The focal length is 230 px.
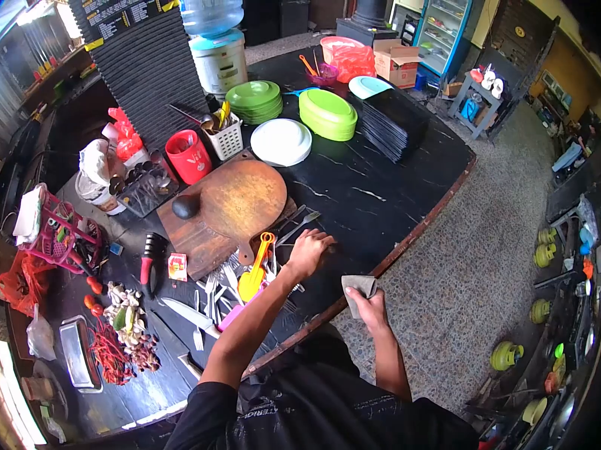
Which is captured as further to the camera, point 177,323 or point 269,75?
point 269,75

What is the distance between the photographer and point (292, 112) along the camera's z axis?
0.885 metres

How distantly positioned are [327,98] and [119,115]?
80.2 cm

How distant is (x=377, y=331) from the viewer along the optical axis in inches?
17.18

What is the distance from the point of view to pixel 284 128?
2.407 feet

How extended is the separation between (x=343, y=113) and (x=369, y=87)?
11.73 inches

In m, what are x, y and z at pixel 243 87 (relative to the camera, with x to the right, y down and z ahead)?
(-0.229, -0.578, 0.822)

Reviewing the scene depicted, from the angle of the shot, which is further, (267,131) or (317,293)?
(267,131)

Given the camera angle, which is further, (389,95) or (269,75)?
(269,75)

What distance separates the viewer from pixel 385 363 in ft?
1.358

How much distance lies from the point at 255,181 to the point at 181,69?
424mm

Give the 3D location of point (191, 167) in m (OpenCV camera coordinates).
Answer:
(-0.338, -0.181, 0.650)

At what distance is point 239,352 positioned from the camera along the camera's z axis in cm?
34.8

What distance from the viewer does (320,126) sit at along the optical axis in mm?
796

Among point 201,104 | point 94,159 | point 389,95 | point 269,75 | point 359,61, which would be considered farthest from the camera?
point 269,75

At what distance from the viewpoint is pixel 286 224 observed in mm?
692

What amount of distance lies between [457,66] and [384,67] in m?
1.221

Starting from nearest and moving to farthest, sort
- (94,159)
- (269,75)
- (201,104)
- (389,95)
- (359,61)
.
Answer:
(94,159) < (201,104) < (389,95) < (359,61) < (269,75)

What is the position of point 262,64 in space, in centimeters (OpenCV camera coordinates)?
(-20.0, -92.3, 107.8)

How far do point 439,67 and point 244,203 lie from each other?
324.4 cm

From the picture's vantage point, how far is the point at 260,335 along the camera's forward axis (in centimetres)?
40.3

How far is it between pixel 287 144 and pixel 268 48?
2.919 m

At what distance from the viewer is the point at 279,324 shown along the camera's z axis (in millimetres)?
570
